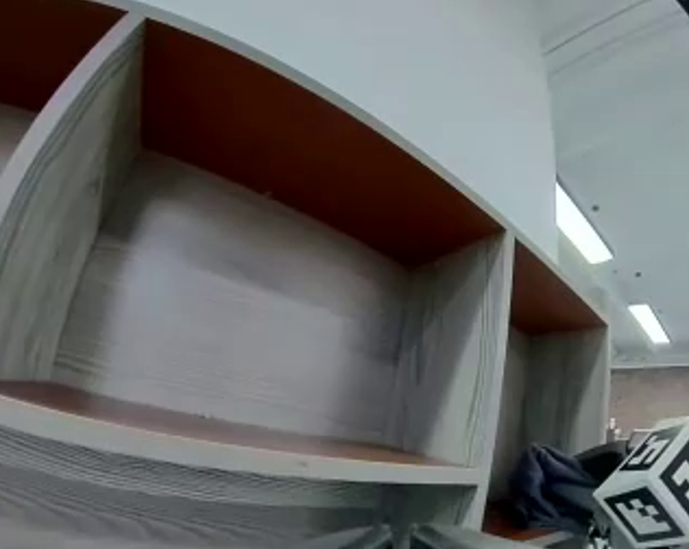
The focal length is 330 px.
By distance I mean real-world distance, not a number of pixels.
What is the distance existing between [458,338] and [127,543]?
32.1 cm

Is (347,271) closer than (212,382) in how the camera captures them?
No

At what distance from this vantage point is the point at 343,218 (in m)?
0.33

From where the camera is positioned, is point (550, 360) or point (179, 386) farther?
point (550, 360)

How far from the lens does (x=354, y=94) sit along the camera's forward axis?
414 millimetres

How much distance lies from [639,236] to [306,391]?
316.2cm

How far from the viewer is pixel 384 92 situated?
44.2 centimetres

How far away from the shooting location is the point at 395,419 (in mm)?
298

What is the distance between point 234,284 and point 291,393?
0.11 m

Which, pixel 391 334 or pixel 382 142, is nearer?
pixel 382 142

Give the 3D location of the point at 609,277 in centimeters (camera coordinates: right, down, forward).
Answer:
(271.5, -11.4, 281.0)

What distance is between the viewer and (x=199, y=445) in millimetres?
125

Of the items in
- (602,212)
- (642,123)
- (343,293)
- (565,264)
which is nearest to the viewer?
(343,293)

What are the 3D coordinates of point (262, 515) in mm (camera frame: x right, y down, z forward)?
(-77, 195, 227)

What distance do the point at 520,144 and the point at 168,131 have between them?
0.61 metres

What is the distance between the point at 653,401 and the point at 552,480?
5493 millimetres

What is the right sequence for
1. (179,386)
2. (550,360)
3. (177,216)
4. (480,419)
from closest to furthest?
(480,419) < (179,386) < (177,216) < (550,360)

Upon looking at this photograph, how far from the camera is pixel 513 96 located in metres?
0.66

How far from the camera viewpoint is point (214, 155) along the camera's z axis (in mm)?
281

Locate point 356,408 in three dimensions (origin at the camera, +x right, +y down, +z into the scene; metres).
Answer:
(0.009, 0.130, 0.302)

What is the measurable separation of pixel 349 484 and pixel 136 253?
270 millimetres

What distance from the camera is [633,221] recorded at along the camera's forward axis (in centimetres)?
209.1

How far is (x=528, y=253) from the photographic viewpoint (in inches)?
11.40
